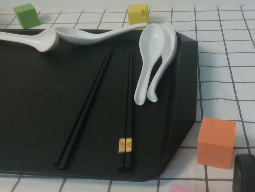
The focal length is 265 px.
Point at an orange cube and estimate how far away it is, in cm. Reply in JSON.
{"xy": [216, 141], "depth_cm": 25.4}
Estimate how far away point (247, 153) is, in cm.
28.9
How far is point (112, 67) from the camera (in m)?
0.409
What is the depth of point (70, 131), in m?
0.316
